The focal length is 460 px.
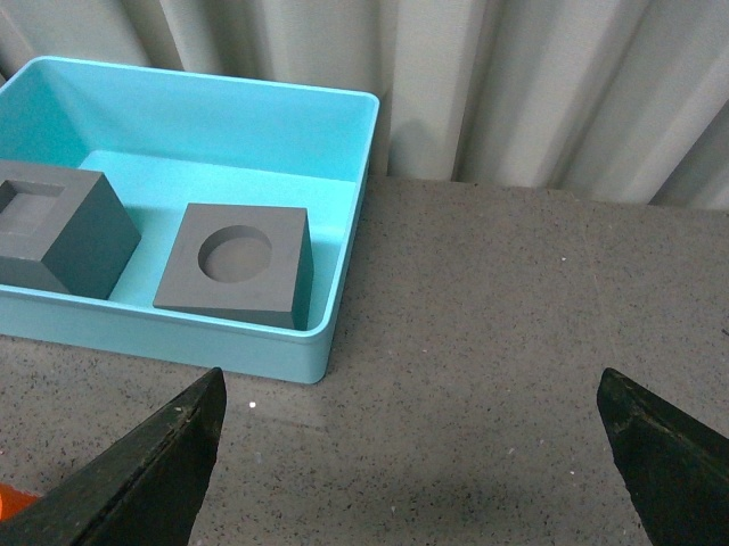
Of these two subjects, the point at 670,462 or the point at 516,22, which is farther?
the point at 516,22

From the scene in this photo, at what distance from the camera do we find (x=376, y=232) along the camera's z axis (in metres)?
0.430

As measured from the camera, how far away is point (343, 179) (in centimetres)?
46.4

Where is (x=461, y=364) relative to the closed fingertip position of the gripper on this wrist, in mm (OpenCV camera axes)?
(68, 45, 254)

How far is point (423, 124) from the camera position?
0.431m

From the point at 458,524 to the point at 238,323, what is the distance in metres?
0.191

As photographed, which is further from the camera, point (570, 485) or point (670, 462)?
point (570, 485)

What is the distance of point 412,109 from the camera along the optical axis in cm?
42.3

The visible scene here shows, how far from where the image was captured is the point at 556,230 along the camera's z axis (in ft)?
1.441

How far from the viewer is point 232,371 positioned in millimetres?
336

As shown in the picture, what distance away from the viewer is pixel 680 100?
0.388 meters

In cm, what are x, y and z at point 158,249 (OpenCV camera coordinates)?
(-18.7, -2.6, 41.0)

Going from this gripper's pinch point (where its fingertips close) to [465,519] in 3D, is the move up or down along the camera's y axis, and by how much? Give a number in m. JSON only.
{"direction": "down", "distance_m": 0.134}

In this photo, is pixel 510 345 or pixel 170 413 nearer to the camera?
pixel 170 413

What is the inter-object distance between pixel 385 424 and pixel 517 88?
1.050ft

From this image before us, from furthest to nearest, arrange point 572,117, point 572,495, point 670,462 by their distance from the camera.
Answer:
point 572,117, point 572,495, point 670,462

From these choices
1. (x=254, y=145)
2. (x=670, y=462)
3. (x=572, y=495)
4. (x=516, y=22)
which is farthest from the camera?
(x=254, y=145)

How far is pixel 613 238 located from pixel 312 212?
0.292m

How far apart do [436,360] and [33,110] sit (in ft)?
1.382

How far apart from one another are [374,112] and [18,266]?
0.285 meters

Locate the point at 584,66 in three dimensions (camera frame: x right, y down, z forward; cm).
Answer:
(18.0, -17.4, 36.9)

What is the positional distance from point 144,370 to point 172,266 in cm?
9.7

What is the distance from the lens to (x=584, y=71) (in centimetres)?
37.3

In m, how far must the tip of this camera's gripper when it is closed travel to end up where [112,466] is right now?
0.057

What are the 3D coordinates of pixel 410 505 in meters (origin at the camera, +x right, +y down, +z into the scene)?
(0.030, 0.149, 0.296)

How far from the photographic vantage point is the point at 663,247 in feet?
1.416

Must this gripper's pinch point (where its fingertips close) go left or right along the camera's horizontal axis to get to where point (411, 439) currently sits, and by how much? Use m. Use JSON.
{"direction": "right", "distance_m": 0.025}
